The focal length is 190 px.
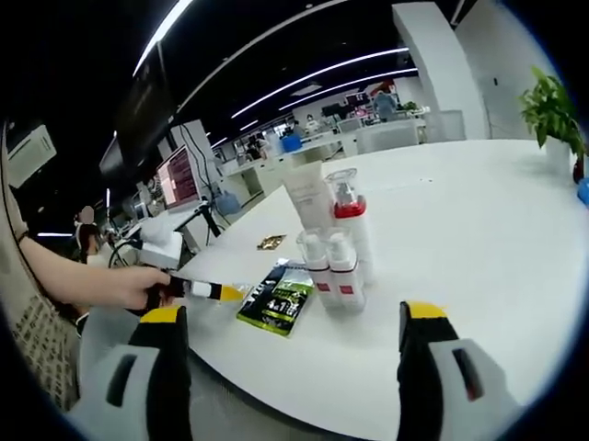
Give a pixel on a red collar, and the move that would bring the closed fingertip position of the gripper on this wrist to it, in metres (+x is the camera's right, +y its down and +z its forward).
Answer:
(349,209), offset (0.054, -0.067, 0.088)

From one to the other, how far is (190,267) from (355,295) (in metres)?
0.52

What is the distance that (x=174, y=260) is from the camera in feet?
0.81

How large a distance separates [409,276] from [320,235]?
156 mm

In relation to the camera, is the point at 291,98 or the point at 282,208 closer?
the point at 282,208

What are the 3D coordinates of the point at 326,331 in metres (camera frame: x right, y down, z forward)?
(0.043, 0.143, 0.217)

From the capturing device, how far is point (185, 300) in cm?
38.3

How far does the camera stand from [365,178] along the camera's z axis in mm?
652

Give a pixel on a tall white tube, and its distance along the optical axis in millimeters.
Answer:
(307,195), 240 millimeters

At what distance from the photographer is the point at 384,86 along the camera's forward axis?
4020 mm

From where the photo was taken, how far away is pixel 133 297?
0.18 metres

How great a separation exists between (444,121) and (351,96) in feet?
11.02

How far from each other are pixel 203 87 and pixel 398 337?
4086 mm

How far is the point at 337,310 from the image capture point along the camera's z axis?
0.24m

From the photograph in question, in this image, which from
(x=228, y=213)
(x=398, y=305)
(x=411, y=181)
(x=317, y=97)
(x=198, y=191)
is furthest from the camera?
(x=317, y=97)

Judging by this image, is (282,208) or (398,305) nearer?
(398,305)

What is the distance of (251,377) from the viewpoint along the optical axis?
0.595ft

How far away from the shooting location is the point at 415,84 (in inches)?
139.78

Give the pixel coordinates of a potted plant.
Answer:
(556, 101)

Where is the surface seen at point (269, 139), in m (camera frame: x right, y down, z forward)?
(-0.370, -1.290, 2.881)
